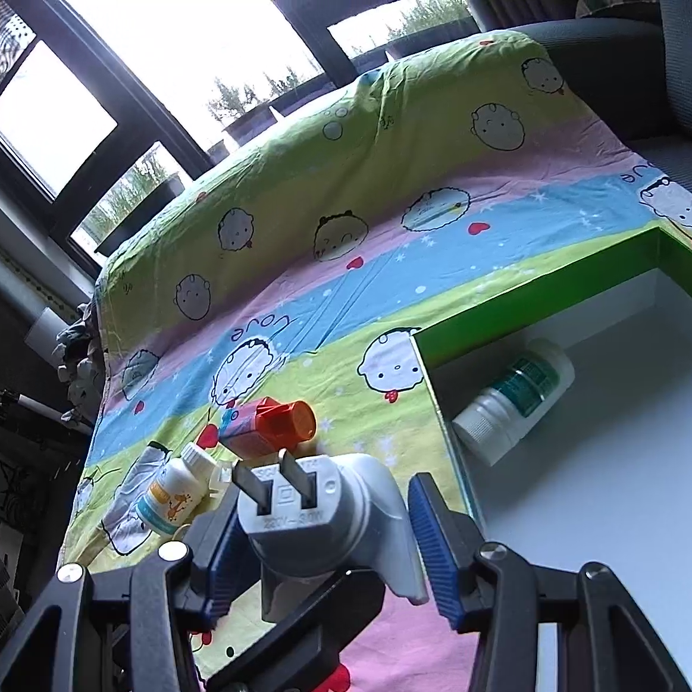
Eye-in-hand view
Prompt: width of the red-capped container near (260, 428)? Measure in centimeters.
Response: 4.6 centimeters.

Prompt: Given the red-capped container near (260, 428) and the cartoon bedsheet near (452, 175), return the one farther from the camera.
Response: The cartoon bedsheet.

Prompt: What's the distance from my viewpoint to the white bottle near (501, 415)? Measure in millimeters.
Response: 191 millimeters.

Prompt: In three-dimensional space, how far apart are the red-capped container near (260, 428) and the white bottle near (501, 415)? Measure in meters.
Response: 0.185 meters.

